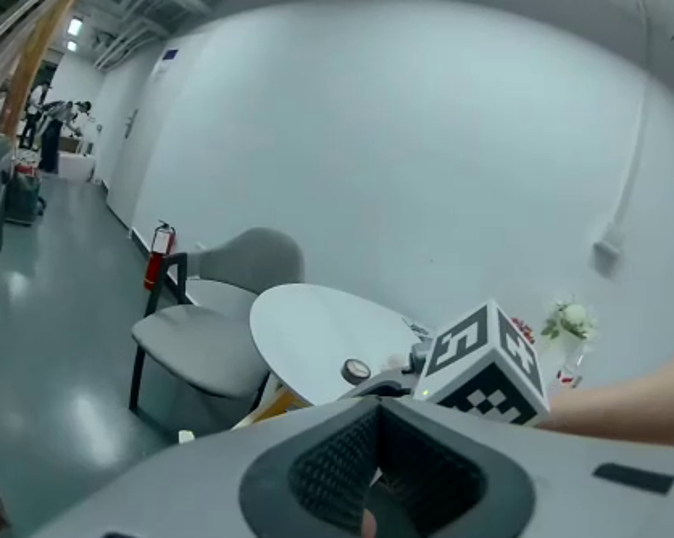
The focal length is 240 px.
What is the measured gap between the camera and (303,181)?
106.2 cm

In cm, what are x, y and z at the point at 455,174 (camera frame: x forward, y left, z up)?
(76.7, -41.1, 34.1)

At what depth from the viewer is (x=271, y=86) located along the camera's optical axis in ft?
3.886

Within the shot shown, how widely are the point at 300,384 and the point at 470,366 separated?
27.5 cm

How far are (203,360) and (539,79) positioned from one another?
5.008 feet

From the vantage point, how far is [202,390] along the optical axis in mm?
602

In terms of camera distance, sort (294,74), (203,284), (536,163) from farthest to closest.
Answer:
(203,284)
(294,74)
(536,163)

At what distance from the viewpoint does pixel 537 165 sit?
2.069ft

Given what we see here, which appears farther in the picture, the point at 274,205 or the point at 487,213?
the point at 274,205

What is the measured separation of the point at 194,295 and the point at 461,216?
157.4 cm

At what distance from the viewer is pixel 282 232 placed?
40.35 inches

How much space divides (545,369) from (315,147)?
1228 mm

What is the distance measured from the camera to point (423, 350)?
18.5 cm

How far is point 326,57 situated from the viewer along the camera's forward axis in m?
1.026

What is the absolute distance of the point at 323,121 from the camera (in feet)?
3.354

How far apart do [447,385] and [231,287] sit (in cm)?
134.3

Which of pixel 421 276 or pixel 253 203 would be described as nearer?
pixel 421 276

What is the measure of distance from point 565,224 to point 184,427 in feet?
5.267

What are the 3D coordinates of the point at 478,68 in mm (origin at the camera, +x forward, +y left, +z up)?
(704, -524, 809)

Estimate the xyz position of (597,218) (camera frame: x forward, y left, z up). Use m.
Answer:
(0.536, -0.861, 0.184)

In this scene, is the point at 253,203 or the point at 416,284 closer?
the point at 416,284

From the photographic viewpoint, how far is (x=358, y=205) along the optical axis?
37.03 inches

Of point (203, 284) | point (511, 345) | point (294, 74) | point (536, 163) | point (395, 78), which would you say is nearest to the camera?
point (511, 345)
